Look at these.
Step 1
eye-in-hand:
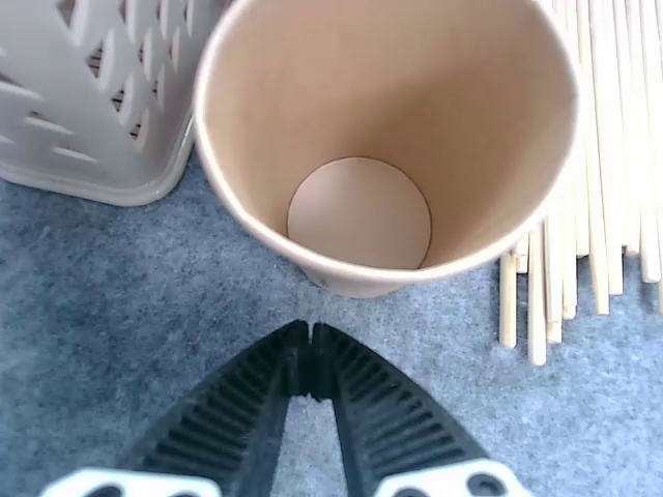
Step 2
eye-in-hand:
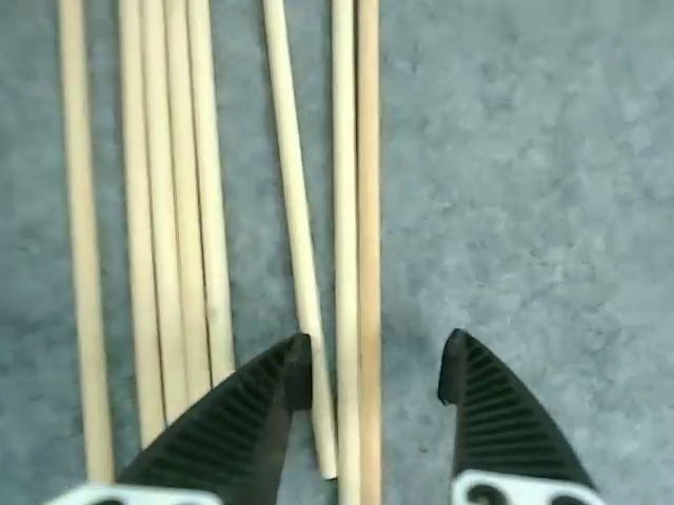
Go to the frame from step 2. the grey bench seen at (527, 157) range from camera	155 millimeters
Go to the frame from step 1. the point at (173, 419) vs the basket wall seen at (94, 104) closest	The point at (173, 419)
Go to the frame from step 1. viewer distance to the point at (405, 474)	79 millimeters
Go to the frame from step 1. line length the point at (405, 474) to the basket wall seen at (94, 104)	117 millimeters
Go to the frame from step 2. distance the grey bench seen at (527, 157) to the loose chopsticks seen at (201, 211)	104 millimeters
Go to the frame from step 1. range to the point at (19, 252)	161 millimeters
